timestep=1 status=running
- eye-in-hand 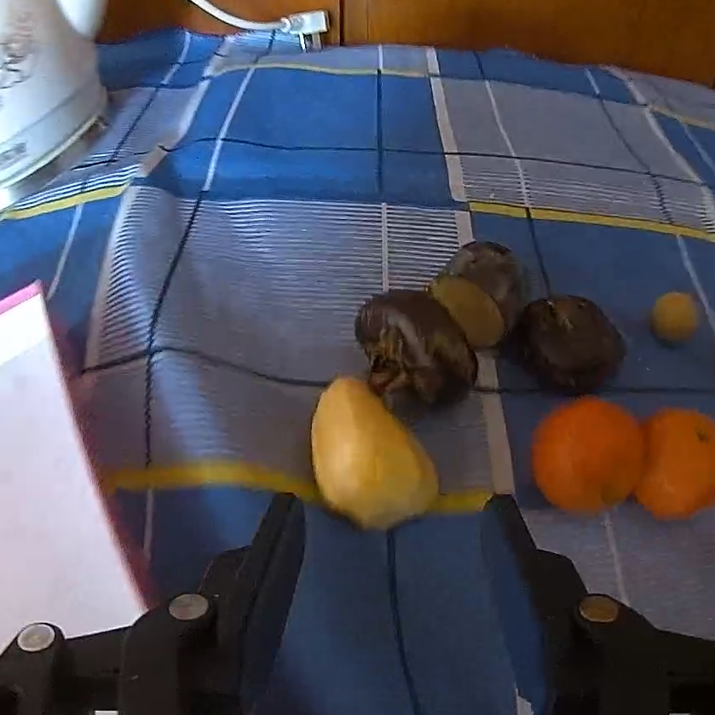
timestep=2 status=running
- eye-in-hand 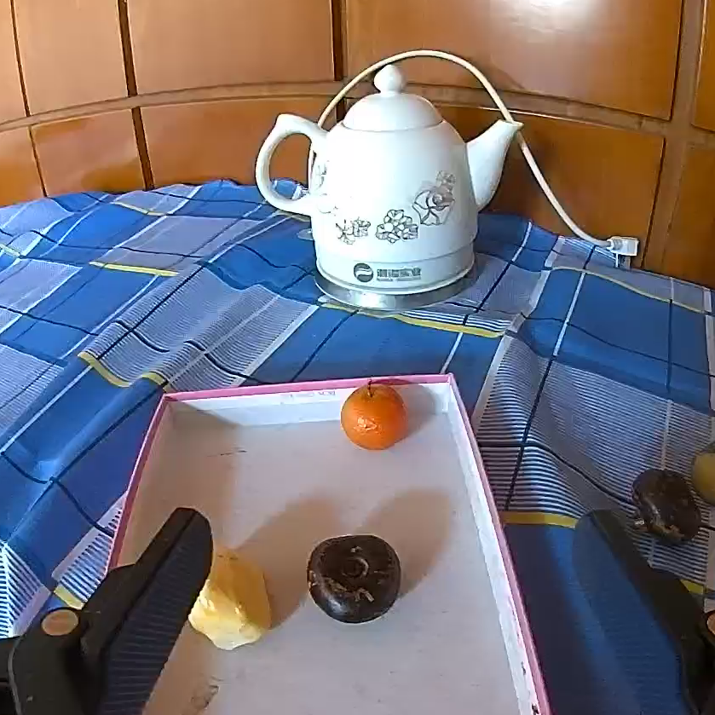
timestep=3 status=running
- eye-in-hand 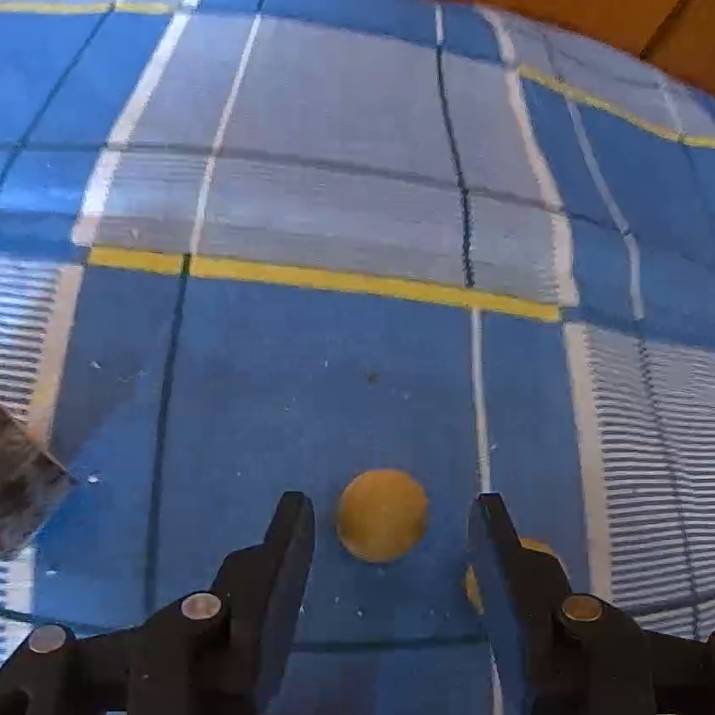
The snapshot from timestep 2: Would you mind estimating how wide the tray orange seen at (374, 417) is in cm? 4.0
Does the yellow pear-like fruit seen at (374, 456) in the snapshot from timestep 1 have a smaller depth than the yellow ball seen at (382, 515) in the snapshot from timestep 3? no
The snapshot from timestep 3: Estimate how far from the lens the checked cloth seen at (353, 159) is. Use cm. 18.9
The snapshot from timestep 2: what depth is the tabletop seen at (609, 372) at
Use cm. 37.5
